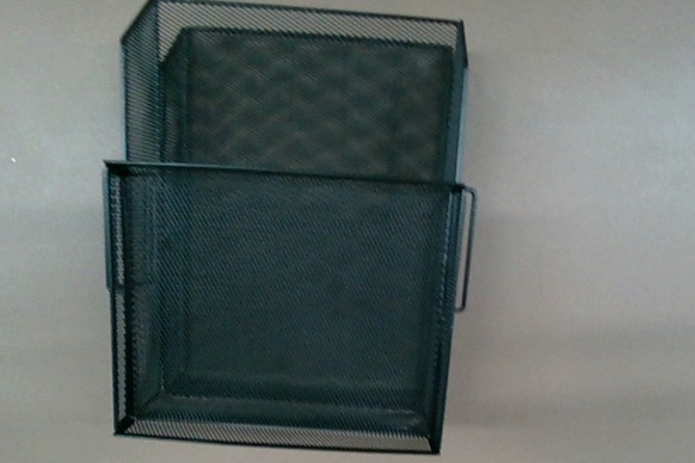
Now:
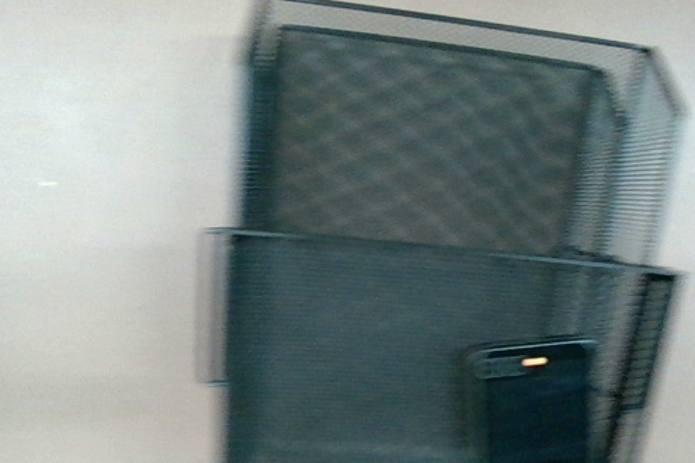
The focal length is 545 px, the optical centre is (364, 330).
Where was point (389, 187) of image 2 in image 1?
[283, 152]
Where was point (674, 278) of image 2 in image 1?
[469, 190]
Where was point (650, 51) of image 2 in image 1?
[461, 23]
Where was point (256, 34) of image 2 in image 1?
[144, 24]
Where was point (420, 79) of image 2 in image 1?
[302, 62]
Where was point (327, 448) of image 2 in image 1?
[242, 377]
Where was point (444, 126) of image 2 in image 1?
[325, 100]
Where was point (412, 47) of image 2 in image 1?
[293, 37]
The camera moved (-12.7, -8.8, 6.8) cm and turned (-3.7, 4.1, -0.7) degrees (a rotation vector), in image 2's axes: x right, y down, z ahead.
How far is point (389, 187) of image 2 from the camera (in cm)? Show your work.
Match in image 1: (283, 152)
Lens distortion: small
Corrected for the turn = (283, 152) rotated by (3.7, -4.1, 0.7) degrees = (243, 108)
Disparity in x = 243 - 389 = -146 px
Pixels from centre = 243 - 364 = -121 px
Depth = (focal length · move right - pixels from centre · move ahead) / disparity = (545 · (-12.7) - (-121) · 6.8) / (-146) = (-6921.5 - (-822.8)) / (-146) = -6098.7 / (-146) = 41.8 cm
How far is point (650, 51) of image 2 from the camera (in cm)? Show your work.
Match in image 1: (461, 23)
Lens distortion: small
Corrected for the turn = (461, 23) rotated by (3.7, -4.1, 0.7) degrees = (428, -21)
Disparity in x = 428 - 650 = -222 px
Pixels from centre = 428 - 364 = 64 px
Depth = (focal length · move right - pixels from centre · move ahead) / disparity = (545 · (-12.7) - 64 · 6.8) / (-222) = (-6921.5 - 435.2) / (-222) = -7356.7 / (-222) = 33.1 cm
